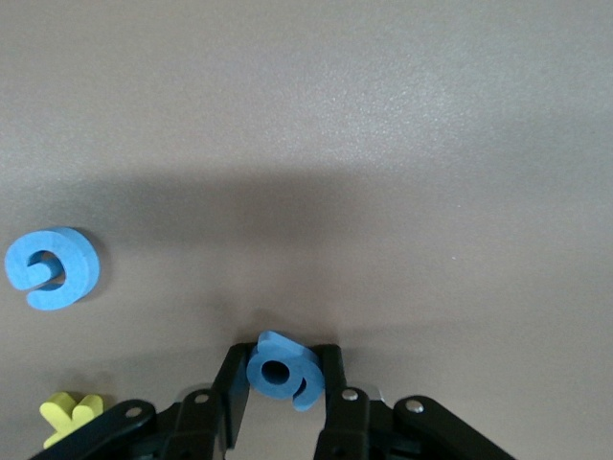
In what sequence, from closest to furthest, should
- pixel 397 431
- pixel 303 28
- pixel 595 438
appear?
pixel 397 431, pixel 303 28, pixel 595 438

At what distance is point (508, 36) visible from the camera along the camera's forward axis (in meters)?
0.133

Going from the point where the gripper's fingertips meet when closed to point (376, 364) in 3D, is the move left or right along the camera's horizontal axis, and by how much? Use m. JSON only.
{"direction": "right", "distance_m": 0.040}

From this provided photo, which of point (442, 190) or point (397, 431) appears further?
point (442, 190)

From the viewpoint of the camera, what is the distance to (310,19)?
0.432 feet

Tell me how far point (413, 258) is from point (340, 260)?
29mm

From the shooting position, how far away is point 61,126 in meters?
0.138

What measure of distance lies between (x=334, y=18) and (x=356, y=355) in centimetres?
13.1

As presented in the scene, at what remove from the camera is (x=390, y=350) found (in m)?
0.155

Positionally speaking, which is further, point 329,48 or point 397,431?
point 329,48

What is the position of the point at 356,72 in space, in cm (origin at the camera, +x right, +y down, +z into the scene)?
(1.8, -5.8, 13.5)

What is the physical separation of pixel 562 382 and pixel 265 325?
0.426ft

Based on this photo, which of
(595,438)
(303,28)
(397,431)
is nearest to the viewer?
(397,431)

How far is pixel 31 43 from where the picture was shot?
0.133 m

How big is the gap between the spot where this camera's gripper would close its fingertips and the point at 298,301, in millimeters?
35

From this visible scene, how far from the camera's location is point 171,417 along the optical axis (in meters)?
0.114

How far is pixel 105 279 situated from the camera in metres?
0.149

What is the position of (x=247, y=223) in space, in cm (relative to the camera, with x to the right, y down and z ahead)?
(-2.4, -0.3, 14.5)

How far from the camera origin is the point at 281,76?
0.443 feet

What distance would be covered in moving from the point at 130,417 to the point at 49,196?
3.60 inches

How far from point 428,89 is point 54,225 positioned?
0.153m

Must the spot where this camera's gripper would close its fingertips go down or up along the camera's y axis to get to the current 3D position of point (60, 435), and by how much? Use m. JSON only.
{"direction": "down", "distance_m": 0.025}

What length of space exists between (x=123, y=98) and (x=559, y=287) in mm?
187

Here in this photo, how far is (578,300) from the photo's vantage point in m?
0.151

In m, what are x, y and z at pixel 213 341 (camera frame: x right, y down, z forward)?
(-0.040, 0.046, 0.154)

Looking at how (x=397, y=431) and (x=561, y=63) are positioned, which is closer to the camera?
(x=397, y=431)

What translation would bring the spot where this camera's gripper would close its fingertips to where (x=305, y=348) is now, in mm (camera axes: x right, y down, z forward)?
(9, -13, -14)
